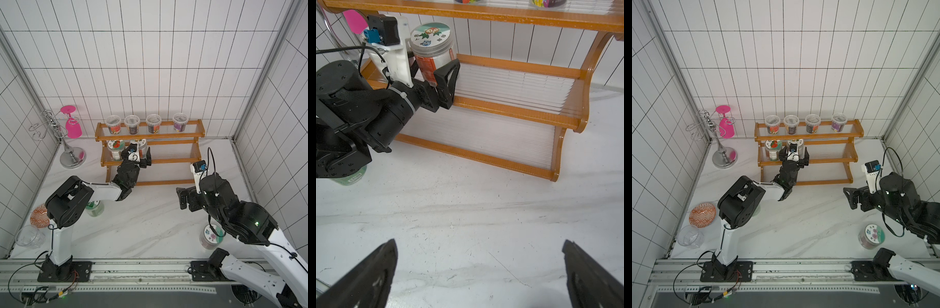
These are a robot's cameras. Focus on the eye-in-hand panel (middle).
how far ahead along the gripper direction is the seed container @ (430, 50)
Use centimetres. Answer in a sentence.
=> Depth-wise, along the approach, the seed container @ (430, 50) lies in front of the fingers by 28.4 centimetres.
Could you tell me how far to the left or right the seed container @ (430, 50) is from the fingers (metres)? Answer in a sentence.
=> In the left-right direction, the seed container @ (430, 50) is displaced from the claw by 0.087 metres left.
